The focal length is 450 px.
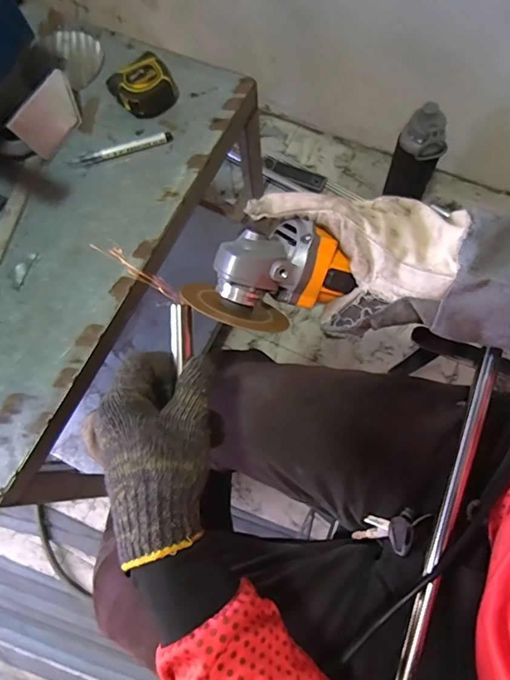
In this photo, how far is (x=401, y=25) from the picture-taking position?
870mm

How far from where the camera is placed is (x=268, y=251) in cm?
36.3

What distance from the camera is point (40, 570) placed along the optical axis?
94.8 cm

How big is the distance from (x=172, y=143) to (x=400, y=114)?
0.706 metres

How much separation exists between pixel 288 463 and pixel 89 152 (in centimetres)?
46.7

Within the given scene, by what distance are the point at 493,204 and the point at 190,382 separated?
3.725 ft

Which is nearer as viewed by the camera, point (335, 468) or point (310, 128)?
point (335, 468)

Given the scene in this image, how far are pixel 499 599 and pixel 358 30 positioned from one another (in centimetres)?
100.2

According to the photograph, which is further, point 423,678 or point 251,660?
point 423,678

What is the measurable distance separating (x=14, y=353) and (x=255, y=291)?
321 mm

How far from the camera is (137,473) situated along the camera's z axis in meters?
0.300

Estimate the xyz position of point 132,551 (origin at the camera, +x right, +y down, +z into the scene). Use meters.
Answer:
(-0.078, 0.135, 0.289)

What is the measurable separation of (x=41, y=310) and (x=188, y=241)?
0.525 meters

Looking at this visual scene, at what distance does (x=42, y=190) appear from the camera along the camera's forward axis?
0.577 metres

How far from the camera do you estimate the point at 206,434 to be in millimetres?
328

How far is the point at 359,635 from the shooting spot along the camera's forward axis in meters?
0.371

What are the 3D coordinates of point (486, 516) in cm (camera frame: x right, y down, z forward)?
(19.7, 15.0, 38.4)

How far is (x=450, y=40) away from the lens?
87.2cm

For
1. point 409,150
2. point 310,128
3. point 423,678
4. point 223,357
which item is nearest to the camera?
point 423,678

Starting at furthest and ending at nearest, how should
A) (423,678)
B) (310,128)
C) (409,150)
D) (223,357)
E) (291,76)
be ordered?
(310,128)
(291,76)
(409,150)
(223,357)
(423,678)

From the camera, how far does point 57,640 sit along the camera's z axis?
91.3 cm

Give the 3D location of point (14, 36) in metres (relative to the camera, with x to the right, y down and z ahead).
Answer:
(-0.291, -0.368, 0.546)

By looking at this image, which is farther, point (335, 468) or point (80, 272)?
point (80, 272)
